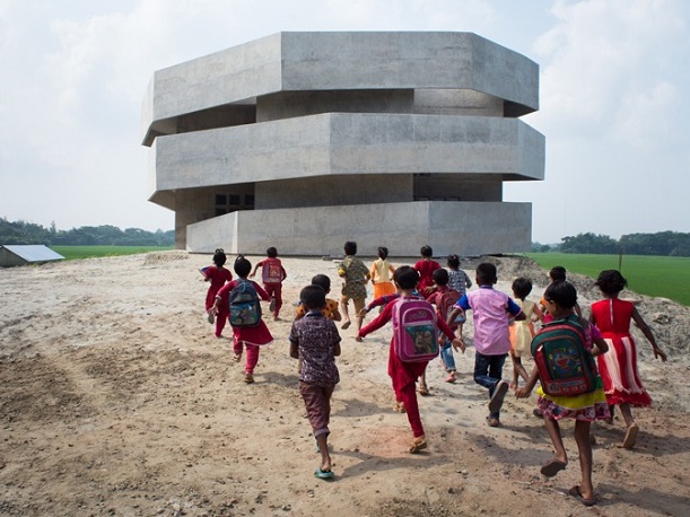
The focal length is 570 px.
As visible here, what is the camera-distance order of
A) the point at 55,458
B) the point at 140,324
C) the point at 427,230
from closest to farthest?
the point at 55,458 < the point at 140,324 < the point at 427,230

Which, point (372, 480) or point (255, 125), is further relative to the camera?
point (255, 125)

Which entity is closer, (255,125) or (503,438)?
(503,438)

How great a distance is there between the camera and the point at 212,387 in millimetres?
6878

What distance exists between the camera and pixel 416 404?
4.82m

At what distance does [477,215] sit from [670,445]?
1423 cm

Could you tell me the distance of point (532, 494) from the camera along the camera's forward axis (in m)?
4.17

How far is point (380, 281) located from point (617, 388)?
436 centimetres

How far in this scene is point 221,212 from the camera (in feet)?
84.5

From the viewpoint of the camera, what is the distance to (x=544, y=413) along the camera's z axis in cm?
428

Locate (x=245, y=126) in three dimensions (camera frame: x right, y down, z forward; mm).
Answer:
(-3538, -4686, 20329)

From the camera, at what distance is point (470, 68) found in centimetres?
1881

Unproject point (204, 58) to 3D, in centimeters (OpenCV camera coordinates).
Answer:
(-527, -754, 2149)

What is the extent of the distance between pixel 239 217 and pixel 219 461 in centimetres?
1599

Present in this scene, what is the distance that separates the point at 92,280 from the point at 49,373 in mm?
8012

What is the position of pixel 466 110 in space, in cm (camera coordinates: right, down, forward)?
(447, -544, 2085)

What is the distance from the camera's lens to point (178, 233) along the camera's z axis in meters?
27.2

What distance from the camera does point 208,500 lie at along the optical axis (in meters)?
4.11

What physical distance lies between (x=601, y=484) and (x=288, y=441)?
265cm

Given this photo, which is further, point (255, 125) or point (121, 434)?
point (255, 125)

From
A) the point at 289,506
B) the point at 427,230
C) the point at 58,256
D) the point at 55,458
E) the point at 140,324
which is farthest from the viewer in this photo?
the point at 58,256

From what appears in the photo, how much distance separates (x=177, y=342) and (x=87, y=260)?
16.7 meters

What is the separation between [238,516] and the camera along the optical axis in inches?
154
